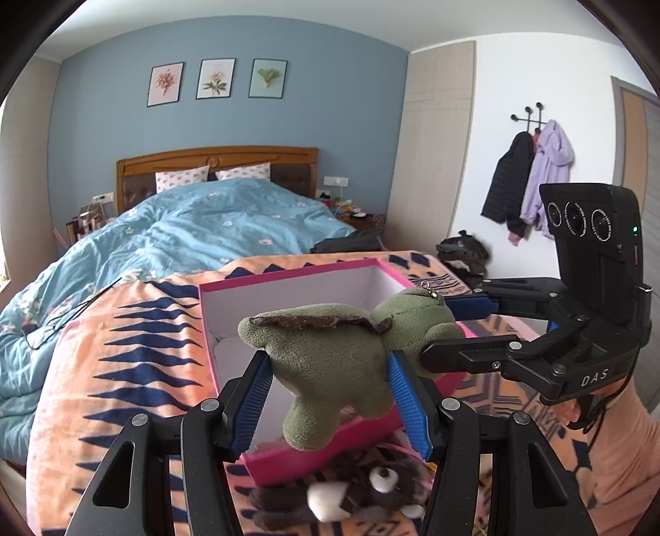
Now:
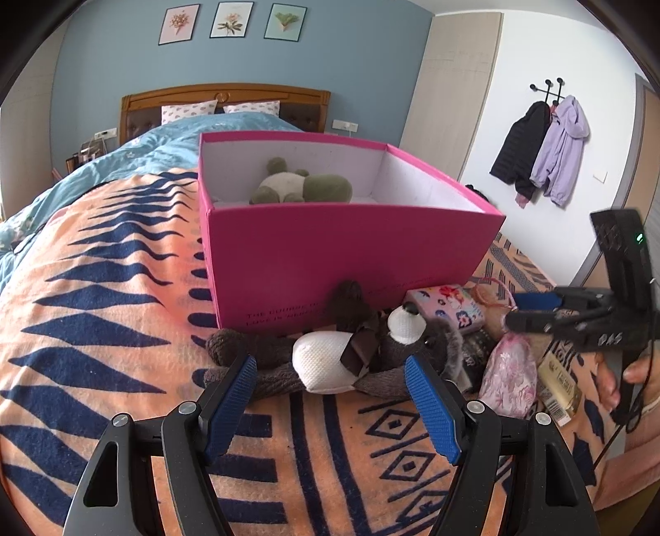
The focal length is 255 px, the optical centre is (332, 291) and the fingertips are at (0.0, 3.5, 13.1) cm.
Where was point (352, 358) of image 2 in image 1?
[347, 505]
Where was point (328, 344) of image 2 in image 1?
[332, 494]
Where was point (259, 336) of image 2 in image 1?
[283, 488]
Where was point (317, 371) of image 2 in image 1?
[325, 513]
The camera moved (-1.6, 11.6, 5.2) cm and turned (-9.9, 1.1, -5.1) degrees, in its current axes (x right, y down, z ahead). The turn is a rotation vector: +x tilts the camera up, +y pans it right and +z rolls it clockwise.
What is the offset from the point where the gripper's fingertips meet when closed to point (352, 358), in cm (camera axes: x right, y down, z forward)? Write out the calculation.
In image 1: (347, 505)
Lens distortion: too large to triangulate
Estimated depth ~ 13.8 cm
Right of the camera ~ 1.1 cm
Down from the camera ~ 3.8 cm
From the fingertips = (right, down, depth) - fingertips = (1.1, 3.8, 13.8) - (0.0, 3.5, 13.1) = (1.1, 0.3, 0.7) cm
Is that point where the fingertips would close? maybe
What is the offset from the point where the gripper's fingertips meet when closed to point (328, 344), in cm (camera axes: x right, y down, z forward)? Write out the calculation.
In image 1: (332, 494)
Lens distortion: too large to triangulate
Estimated depth ~ 14.4 cm
Right of the camera = (x - centre x) * depth / focal length = (328 - 332) * 14.4 / 255 = -0.2 cm
Down from the camera = (y - centre y) * depth / focal length = (344 - 291) * 14.4 / 255 = 3.0 cm
From the fingertips = (right, down, depth) - fingertips = (-0.2, 3.0, 14.4) - (0.0, 3.5, 13.1) = (-0.2, -0.5, 1.3) cm
Is that point where the fingertips would close? maybe
